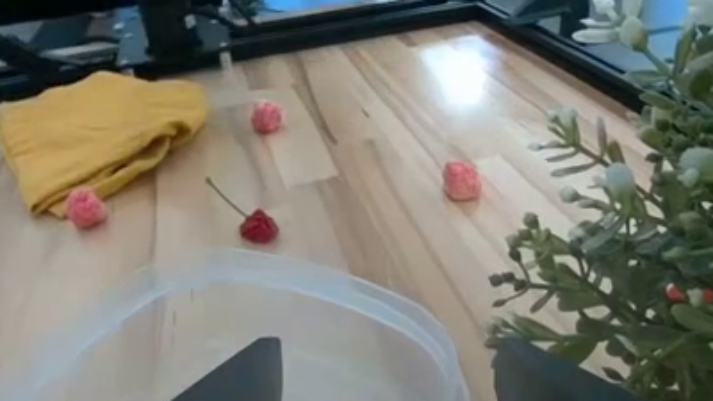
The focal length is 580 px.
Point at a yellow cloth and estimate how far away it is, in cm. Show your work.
Location: (88, 136)
Endpoints: (13, 169), (196, 85)
Size in pixels = √((196 - 13)² + (169 - 85)²) = 201 px
Actual size ≈ 16.5 cm
Depth = focal length · actual size / size in pixels = 580 · 16.5 / 201 = 47.6 cm
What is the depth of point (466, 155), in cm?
43.9
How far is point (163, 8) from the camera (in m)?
0.63
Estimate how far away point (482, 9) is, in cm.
69.7
